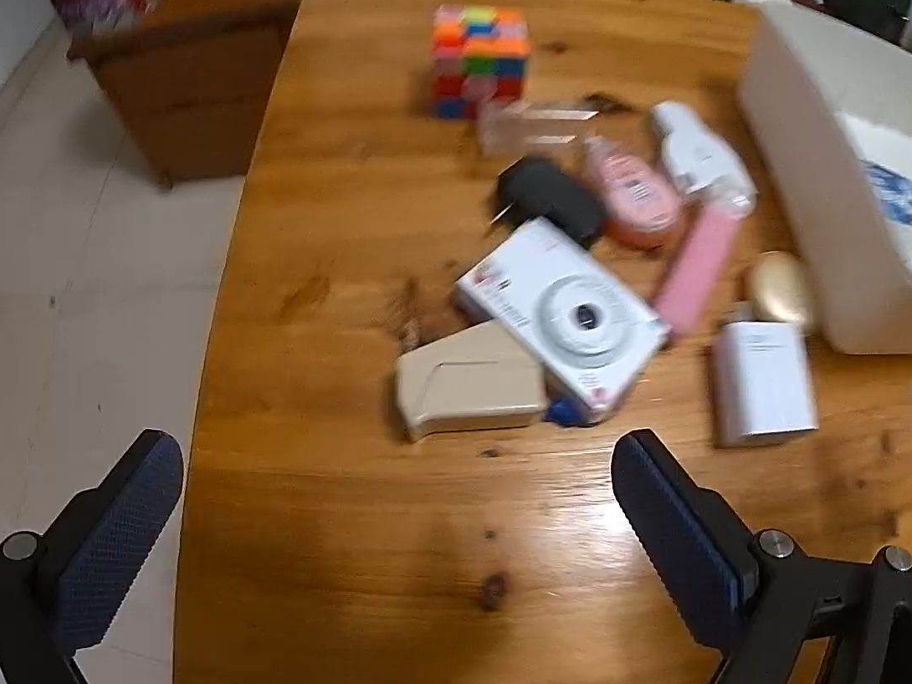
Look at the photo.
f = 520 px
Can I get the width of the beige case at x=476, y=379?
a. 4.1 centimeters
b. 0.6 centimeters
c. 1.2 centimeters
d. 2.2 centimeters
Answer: a.
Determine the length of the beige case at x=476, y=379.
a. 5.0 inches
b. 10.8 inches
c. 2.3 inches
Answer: c.
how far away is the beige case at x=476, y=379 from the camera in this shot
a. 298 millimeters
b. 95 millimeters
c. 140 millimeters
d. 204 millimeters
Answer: d.
